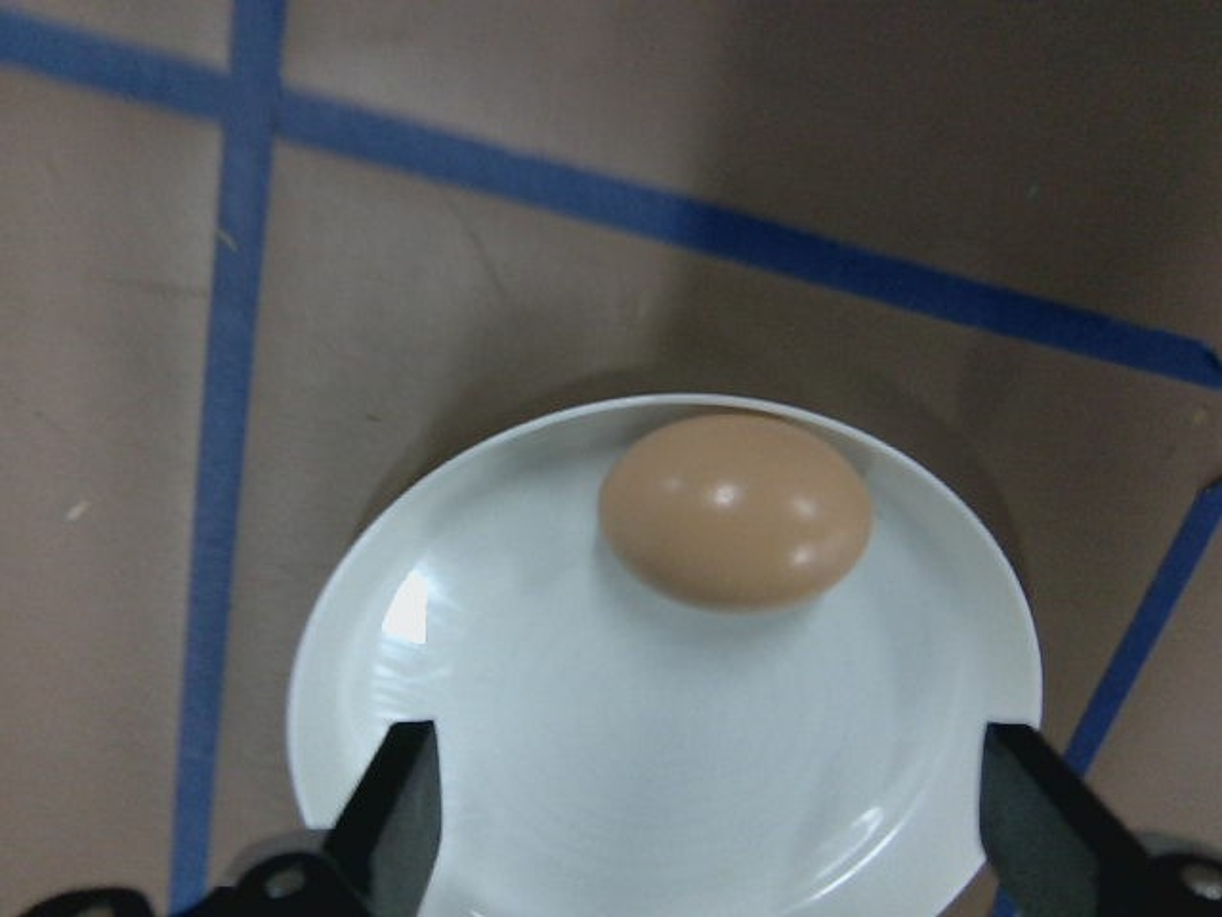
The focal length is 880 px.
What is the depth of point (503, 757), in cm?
22.9
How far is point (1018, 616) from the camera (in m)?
0.206
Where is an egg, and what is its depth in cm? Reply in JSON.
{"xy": [739, 509], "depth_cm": 17.5}
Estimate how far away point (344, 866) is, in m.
0.106
